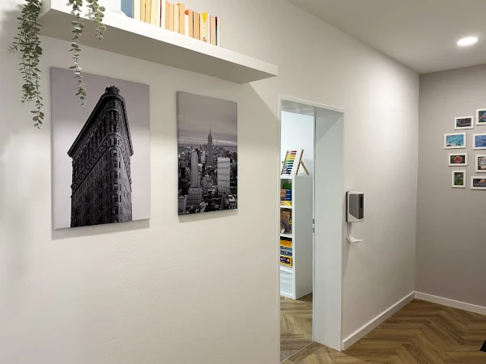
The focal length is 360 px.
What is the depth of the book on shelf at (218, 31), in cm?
178.5
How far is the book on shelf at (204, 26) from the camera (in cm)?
171.1
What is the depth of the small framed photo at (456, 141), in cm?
417.6
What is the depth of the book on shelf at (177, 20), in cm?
159.1
